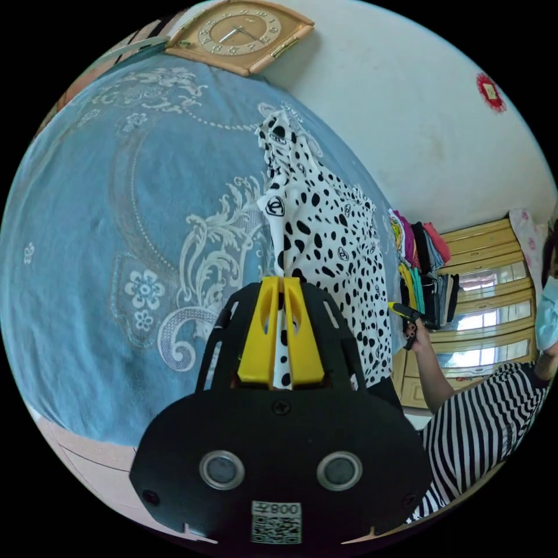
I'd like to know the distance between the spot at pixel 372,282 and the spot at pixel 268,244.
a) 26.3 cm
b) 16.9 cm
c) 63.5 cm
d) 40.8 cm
d
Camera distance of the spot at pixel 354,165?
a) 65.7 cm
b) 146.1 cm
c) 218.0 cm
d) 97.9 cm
a
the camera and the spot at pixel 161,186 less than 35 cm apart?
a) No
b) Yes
b
